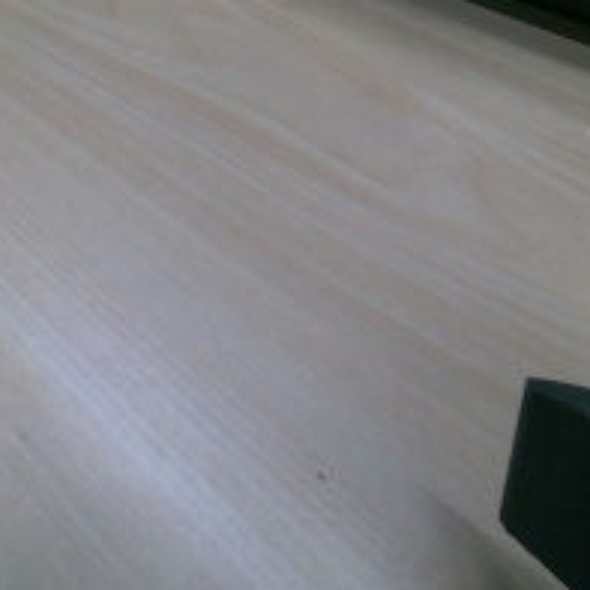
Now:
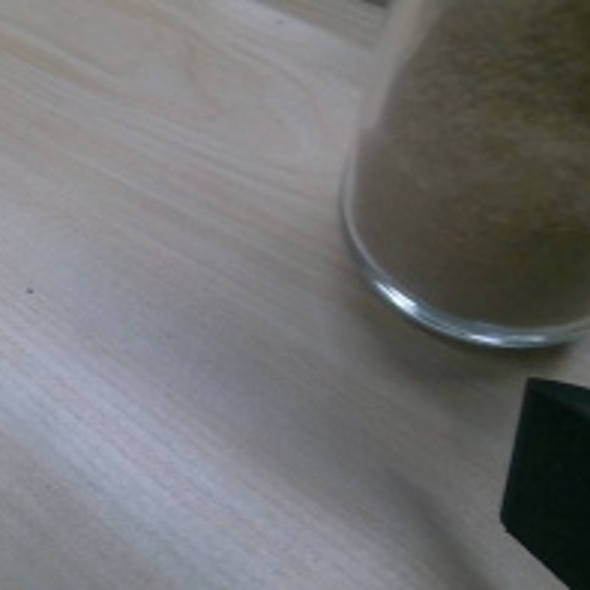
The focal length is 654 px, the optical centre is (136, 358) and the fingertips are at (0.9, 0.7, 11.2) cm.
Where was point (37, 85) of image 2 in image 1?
[283, 191]
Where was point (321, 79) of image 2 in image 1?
out of view
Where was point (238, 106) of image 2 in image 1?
[549, 243]
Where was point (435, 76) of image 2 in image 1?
out of view
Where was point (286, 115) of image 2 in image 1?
out of view
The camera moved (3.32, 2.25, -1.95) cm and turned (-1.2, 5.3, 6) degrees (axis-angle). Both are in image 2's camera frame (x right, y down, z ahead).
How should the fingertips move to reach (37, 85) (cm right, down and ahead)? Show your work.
In image 1: (283, 191)
Lens distortion: small
Without the rotation = (283, 191) rotated by (1.2, -5.3, -6) degrees = (203, 168)
Parallax in x = 203 - 37 = 166 px
Pixels from centre = 203 - 136 = 67 px
Depth = (focal length * move right - pixels from centre * move ahead) / parallax = (654 * 3.32 - 67 * (-1.95)) / 166 = (2171.28 - (-130.65)) / 166 = 2301.93 / 166 = 13.9 cm
Right of the camera = (x - centre x) * depth / focal length = (37 - 136) * 13.9 / 654 = -2.1 cm
Down from the camera = (y - centre y) * depth / focal length = (85 - 358) * 13.9 / 654 = -5.8 cm
Offset = (right, down, depth) - fingertips = (-2.1, -5.8, 13.9) - (0.9, 0.7, 11.2) = (-3.0, -6.5, 2.7) cm
Would the fingertips close on that exact spot? no
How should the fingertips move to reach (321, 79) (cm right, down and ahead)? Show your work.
In image 1: out of view, so can't triangulate
Depth by eye ≈ 12.8 cm
Right of the camera = (x - centre x) * depth / focal length = (321 - 136) * 12.8 / 654 = 3.6 cm
Down from the camera = (y - centre y) * depth / focal length = (79 - 358) * 12.8 / 654 = -5.5 cm
Offset = (right, down, depth) - fingertips = (3.6, -5.5, 12.8) - (0.9, 0.7, 11.2) = (2.7, -6.2, 1.6) cm
Would the fingertips close on that exact spot? no
